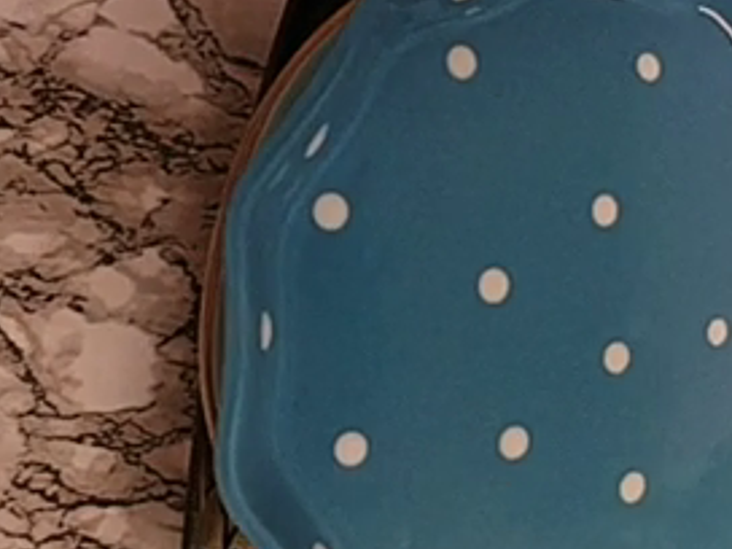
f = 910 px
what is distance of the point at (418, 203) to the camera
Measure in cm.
18.8
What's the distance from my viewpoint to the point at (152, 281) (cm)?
20.9
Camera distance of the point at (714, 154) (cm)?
21.5
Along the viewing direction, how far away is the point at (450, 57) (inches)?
7.4
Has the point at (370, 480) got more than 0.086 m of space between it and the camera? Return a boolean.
true
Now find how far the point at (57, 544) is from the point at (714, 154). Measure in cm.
18.7
